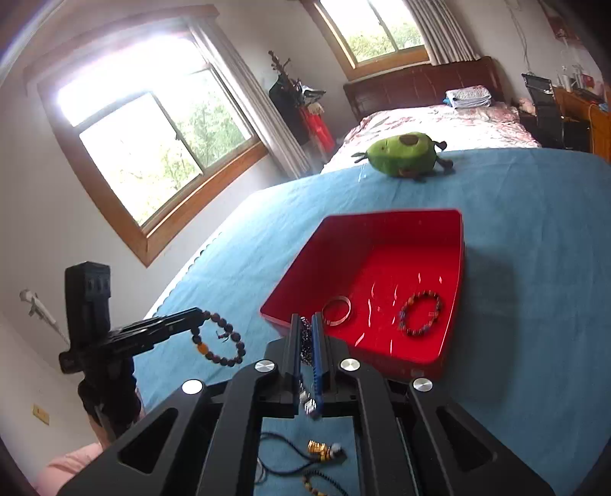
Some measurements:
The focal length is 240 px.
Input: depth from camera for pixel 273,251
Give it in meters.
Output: 0.572 meters.
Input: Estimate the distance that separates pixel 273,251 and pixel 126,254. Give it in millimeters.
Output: 1173 millimeters.
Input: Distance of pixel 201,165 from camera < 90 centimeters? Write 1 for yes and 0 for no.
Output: 0
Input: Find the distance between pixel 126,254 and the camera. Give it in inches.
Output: 44.8 inches.
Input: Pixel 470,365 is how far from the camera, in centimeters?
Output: 19.4 centimeters.
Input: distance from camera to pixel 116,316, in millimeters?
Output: 1070 millimeters.
